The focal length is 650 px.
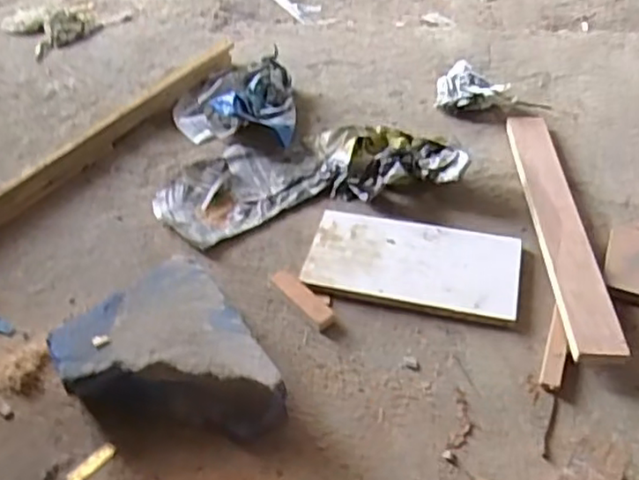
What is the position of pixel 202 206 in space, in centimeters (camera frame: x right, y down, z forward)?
(-17.6, -5.0, 96.4)

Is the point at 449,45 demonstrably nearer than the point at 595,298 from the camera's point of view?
No

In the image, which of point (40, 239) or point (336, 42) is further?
point (336, 42)

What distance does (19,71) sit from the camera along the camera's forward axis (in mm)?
1251

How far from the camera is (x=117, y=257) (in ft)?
3.015

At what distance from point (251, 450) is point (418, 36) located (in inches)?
36.07

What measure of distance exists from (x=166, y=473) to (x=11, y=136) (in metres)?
0.717

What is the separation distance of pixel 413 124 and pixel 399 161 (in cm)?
18.8

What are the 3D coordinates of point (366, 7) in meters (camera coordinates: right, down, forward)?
(0.103, -0.515, 1.441)

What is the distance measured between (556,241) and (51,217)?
721 mm

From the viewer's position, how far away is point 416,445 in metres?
0.705

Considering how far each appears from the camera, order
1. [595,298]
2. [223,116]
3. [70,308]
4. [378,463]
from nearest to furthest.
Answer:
[378,463] → [595,298] → [70,308] → [223,116]

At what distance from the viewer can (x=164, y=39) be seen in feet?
4.227

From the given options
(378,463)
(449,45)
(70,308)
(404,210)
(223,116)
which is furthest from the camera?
(449,45)

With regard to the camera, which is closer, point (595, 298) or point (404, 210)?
point (595, 298)

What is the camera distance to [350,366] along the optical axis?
0.773 metres

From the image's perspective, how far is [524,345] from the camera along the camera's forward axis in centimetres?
78.6

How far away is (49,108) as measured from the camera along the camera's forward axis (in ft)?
3.822

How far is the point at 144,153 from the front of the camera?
1064mm

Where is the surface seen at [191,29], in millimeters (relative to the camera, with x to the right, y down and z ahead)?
(-261, -430, 1315)

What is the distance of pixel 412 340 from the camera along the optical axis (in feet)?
2.609

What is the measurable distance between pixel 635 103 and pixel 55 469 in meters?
1.026

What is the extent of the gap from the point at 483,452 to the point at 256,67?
732 mm
